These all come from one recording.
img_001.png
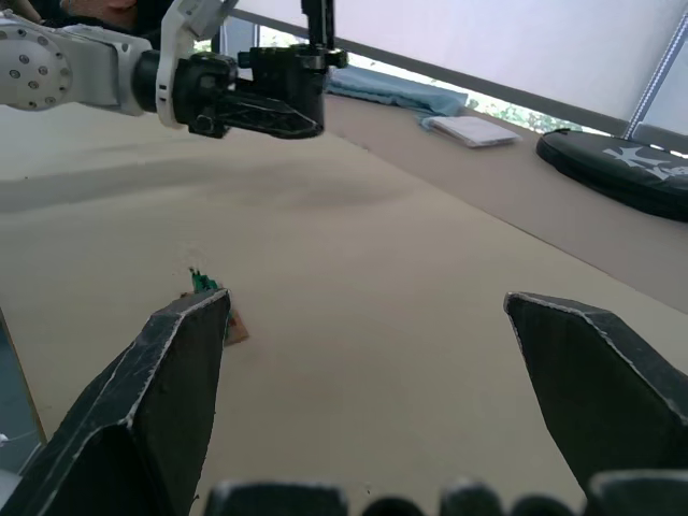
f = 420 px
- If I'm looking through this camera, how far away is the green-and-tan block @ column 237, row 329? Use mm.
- 243 mm
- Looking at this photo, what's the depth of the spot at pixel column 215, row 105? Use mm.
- 343 mm
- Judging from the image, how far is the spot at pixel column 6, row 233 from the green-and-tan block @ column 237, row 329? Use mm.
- 189 mm
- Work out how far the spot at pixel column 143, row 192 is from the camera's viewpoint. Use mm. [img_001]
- 365 mm
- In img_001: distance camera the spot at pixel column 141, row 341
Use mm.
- 70 mm
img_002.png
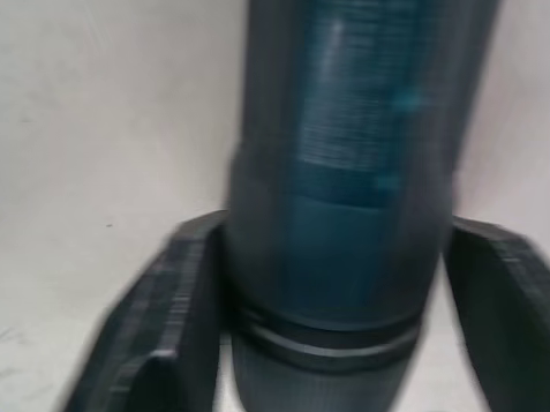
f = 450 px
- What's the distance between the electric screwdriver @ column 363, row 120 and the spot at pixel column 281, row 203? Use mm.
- 17 mm
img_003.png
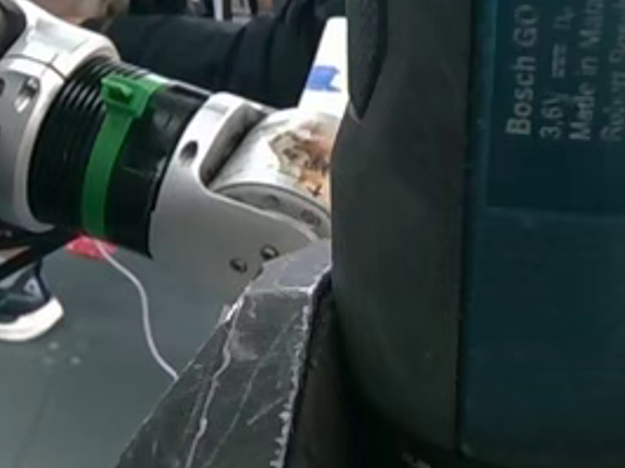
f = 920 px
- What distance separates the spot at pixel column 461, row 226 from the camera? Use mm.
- 64 mm
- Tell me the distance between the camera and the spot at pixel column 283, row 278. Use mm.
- 82 mm
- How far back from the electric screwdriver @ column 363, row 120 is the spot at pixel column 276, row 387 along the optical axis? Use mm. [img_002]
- 22 mm
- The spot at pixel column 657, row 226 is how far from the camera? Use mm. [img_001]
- 480 mm
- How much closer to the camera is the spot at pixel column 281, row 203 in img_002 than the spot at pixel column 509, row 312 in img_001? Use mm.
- 40 mm
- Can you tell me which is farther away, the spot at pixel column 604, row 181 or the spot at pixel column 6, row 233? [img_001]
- the spot at pixel column 604, row 181
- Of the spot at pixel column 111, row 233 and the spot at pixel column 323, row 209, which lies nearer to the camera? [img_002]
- the spot at pixel column 323, row 209
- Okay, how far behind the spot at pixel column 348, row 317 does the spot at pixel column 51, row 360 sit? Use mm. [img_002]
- 66 mm
